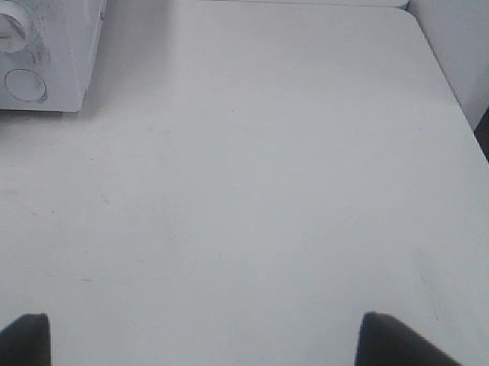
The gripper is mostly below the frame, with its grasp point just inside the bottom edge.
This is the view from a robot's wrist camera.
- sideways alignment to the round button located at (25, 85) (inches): 6.1 left
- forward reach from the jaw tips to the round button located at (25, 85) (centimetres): 39.9
